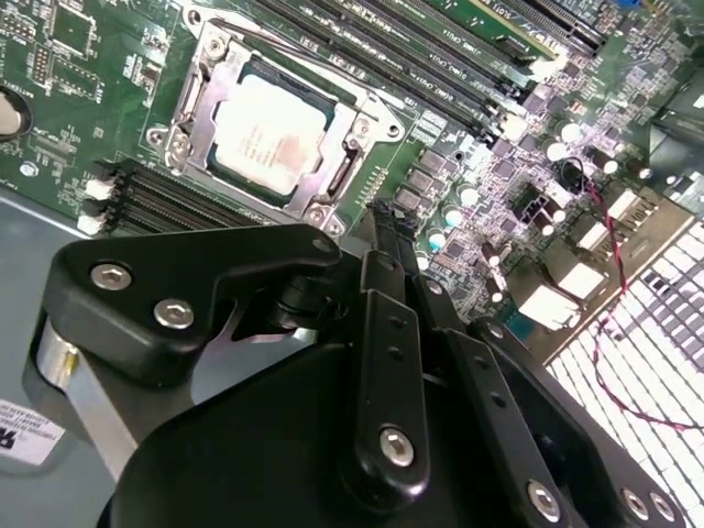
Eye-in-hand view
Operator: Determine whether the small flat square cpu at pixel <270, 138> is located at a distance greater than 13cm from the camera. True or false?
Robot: true
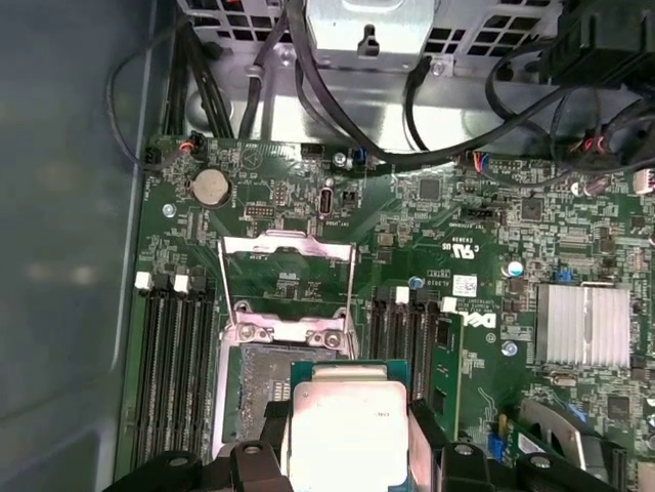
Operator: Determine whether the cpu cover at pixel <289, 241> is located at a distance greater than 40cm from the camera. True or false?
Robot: false
